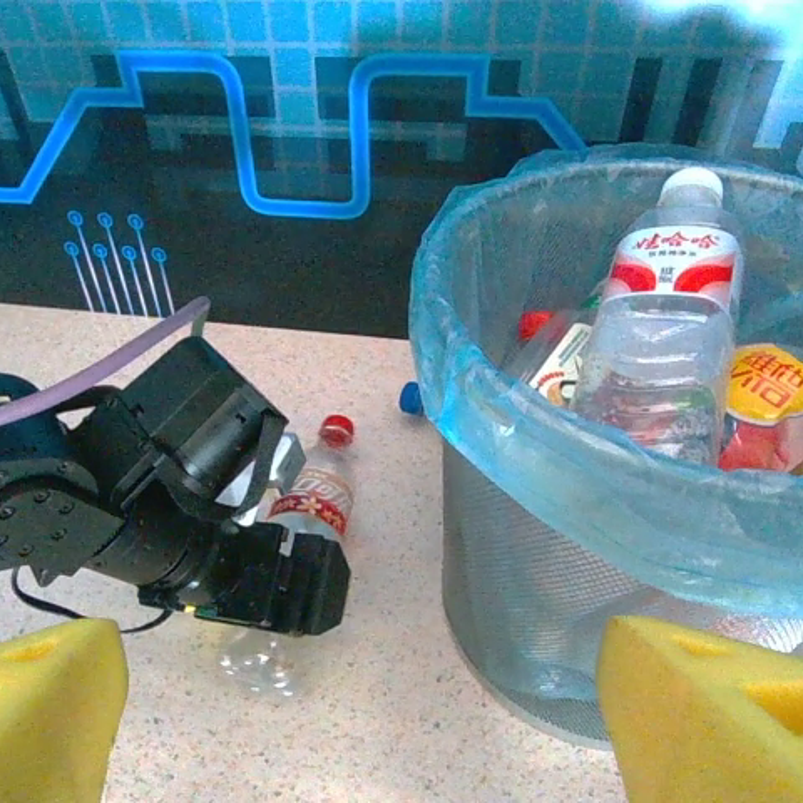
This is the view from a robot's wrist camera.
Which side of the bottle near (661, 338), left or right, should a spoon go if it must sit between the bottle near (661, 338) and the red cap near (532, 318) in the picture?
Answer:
left
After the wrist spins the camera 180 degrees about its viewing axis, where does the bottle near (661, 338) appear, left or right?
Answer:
left
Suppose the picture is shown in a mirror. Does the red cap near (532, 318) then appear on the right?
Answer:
no
